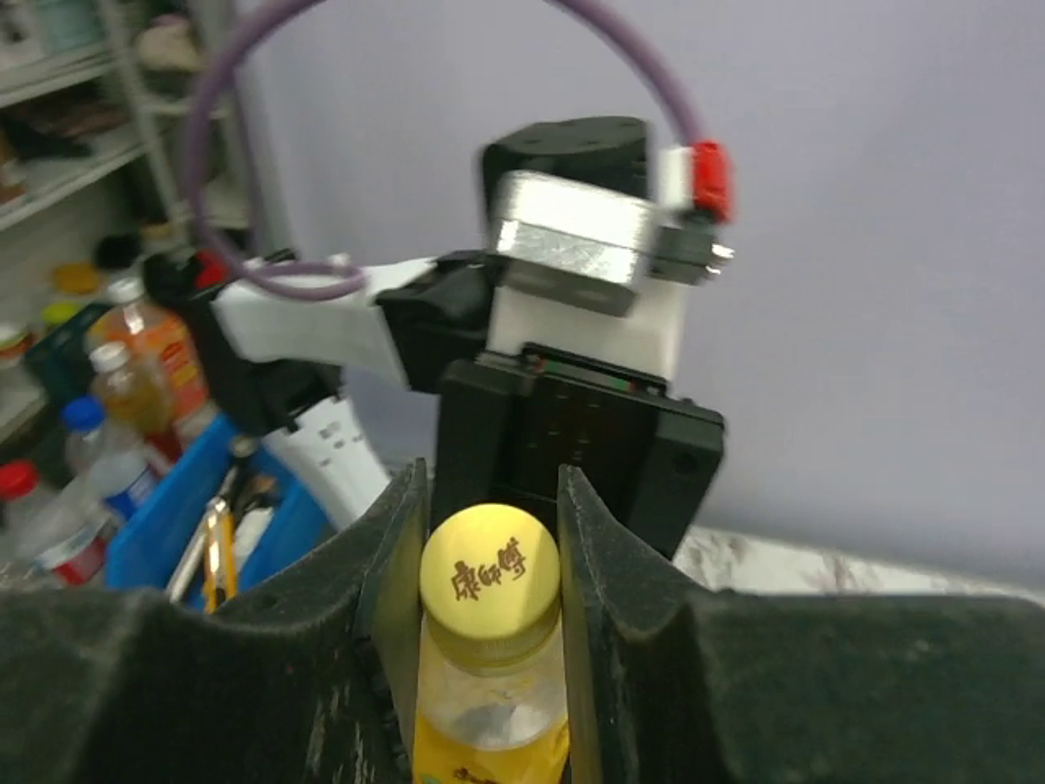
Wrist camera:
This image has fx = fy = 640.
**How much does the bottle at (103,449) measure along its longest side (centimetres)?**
12.3 cm

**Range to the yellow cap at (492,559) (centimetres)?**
11.4 cm

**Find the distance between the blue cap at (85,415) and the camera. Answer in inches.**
23.6 in

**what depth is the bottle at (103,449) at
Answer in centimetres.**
62.8 cm

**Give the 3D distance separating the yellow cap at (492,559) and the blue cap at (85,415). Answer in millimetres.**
638 mm

